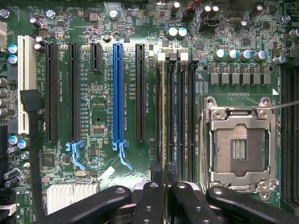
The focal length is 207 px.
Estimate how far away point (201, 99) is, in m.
0.200
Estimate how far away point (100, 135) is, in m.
0.195
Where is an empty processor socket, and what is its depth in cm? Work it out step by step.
Position in the image: (240, 141)
Endpoints: (207, 148), (276, 149)
Apparent size = sqrt((276 - 207)^2 + (149 - 148)^2) = 69 px
Actual size ≈ 7.0 cm
Distance from the camera = focal length * actual size / apparent size = 207 * 7.0 / 69 = 21.0 cm
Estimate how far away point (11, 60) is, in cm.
18.3
